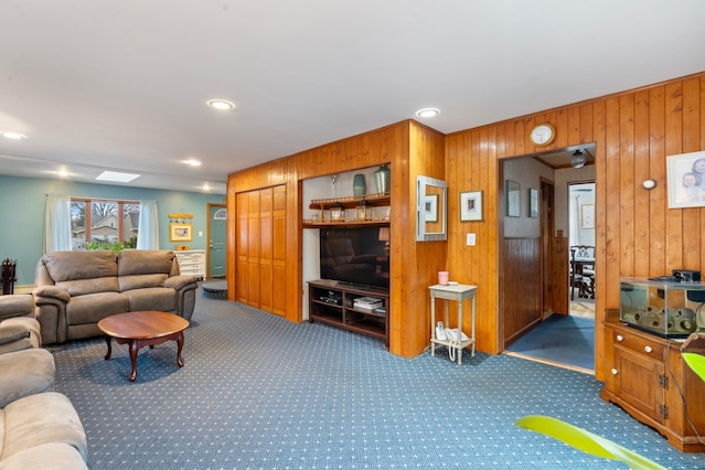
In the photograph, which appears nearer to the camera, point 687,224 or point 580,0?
point 580,0

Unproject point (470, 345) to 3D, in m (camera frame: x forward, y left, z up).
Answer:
(3.64, -1.27, -1.19)

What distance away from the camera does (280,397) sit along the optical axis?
2.59m

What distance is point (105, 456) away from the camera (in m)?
1.92

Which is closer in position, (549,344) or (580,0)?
(580,0)

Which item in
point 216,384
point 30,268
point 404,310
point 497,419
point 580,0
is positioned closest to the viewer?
point 580,0

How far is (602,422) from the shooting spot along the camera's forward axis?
226 cm

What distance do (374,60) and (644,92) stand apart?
2.15 m

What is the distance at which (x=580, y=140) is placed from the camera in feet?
9.58

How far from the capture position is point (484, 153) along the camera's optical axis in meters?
3.50

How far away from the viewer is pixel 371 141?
12.2ft

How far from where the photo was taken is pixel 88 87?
102 inches

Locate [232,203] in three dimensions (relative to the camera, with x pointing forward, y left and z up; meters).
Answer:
(6.18, 2.20, 0.58)

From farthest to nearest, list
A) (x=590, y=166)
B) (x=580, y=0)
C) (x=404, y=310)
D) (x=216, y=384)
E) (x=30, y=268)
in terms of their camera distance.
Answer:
(x=30, y=268), (x=590, y=166), (x=404, y=310), (x=216, y=384), (x=580, y=0)

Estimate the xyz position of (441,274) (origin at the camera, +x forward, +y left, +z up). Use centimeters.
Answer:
(355, -94, -41)

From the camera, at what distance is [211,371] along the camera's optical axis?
3.08 m

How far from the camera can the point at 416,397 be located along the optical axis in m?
2.59

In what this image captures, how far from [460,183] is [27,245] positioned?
323 inches

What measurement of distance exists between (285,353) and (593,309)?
5.10 m

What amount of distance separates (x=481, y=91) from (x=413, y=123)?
2.58ft

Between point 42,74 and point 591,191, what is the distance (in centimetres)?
953

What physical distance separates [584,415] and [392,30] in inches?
110

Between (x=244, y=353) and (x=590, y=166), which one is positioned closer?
(x=244, y=353)
